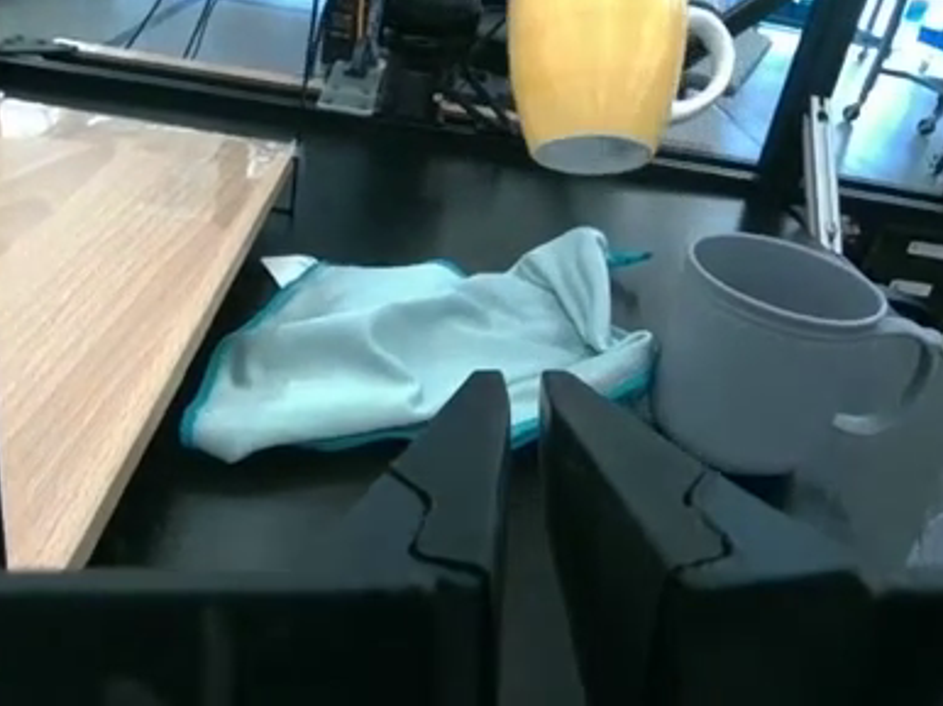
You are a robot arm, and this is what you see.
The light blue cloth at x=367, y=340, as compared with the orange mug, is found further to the left in the image.
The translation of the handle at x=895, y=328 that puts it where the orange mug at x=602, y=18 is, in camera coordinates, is 131 mm to the left, 136 mm up and 4 mm back.
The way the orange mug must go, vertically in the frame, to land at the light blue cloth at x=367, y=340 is down.
